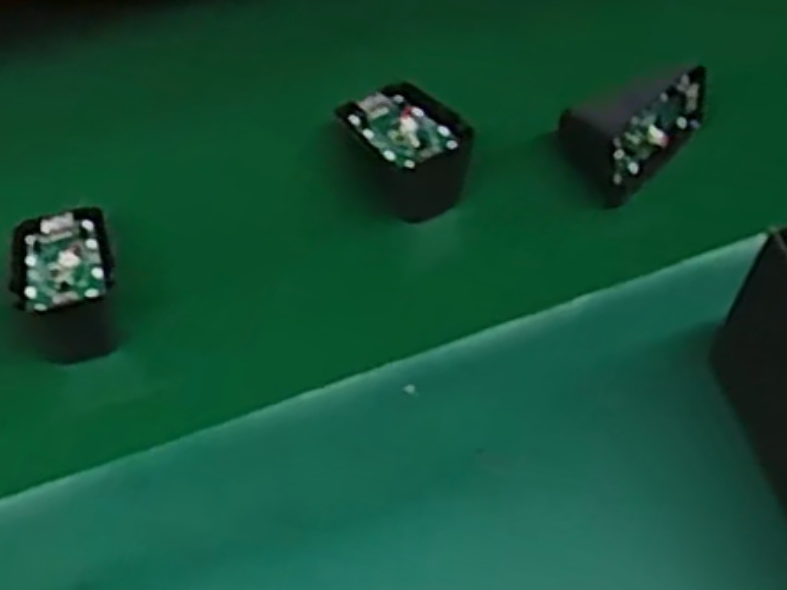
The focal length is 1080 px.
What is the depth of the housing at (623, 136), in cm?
50.1
